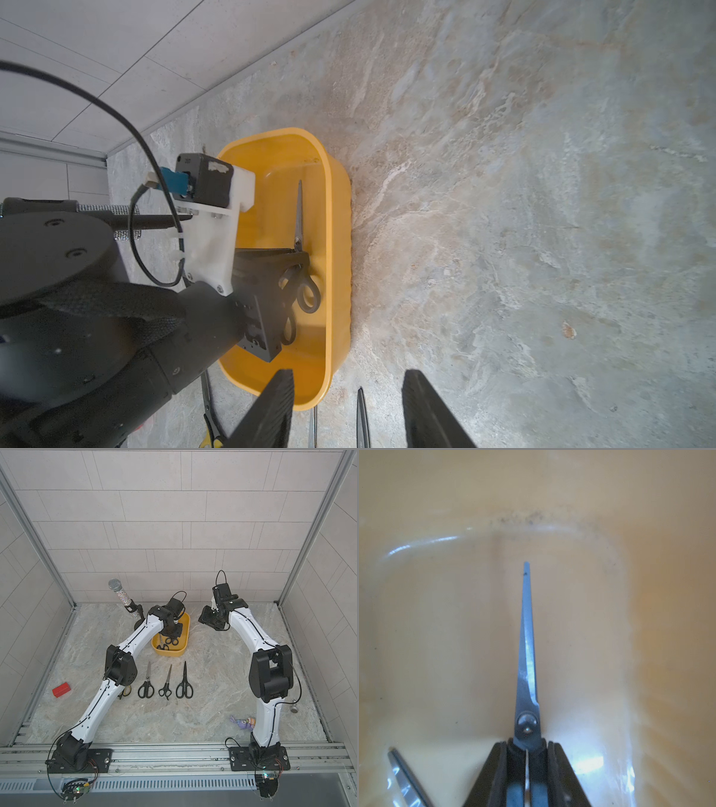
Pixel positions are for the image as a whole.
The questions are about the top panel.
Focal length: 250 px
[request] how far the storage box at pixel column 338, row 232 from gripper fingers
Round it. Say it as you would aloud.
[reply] Six inches
